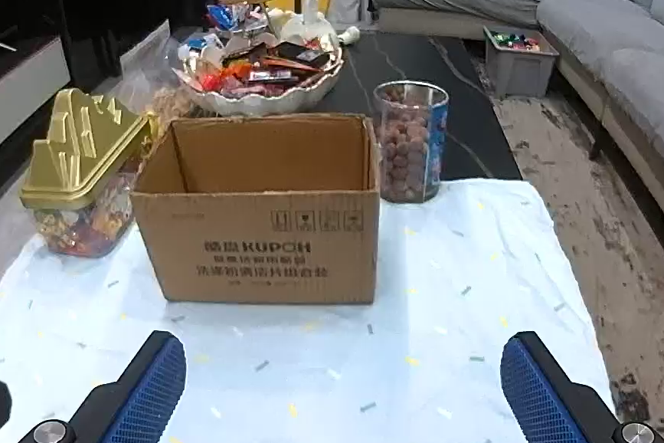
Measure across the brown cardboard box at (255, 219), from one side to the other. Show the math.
True size: about 20.4 cm
Edges: (255, 118), (255, 302)
Size in the image = 302 - 118 = 184 px
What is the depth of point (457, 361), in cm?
43.3
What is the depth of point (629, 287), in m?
1.003
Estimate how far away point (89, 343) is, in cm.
44.7
